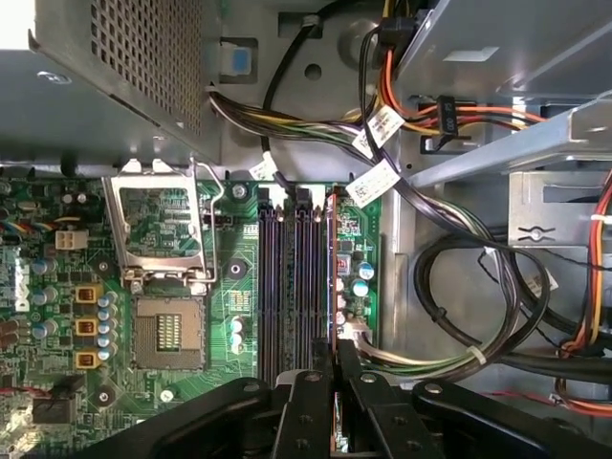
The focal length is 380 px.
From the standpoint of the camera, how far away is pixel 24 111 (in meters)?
0.110

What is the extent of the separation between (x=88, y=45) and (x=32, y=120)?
0.052 meters

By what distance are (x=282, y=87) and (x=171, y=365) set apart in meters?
0.172

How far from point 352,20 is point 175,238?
16.2 cm

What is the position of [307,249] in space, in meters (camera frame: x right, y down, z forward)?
(0.000, 0.009, 0.208)

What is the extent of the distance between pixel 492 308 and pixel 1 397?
29.4cm

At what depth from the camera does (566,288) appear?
0.730 ft

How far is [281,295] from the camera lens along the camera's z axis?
209 mm

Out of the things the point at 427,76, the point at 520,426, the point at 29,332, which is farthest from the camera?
the point at 29,332

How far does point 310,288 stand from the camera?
0.209 metres

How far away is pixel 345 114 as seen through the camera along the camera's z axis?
0.726 ft

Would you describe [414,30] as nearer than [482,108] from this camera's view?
Yes

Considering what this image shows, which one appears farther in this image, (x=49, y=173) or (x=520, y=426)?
(x=49, y=173)

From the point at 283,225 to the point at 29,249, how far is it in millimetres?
145

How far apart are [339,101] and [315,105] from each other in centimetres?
1.5

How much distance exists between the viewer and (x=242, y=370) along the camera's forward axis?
21.6cm

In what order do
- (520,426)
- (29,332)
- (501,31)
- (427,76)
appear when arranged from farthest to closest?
1. (29,332)
2. (427,76)
3. (501,31)
4. (520,426)

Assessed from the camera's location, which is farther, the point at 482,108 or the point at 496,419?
the point at 482,108

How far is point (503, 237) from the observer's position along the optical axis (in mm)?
183

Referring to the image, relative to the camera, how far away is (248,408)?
0.321 feet

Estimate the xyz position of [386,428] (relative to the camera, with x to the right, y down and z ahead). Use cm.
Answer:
(1.8, 4.3, 8.3)

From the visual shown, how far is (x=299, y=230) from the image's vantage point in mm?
207

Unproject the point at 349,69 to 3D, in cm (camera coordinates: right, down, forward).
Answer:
(2.5, -9.6, 22.0)
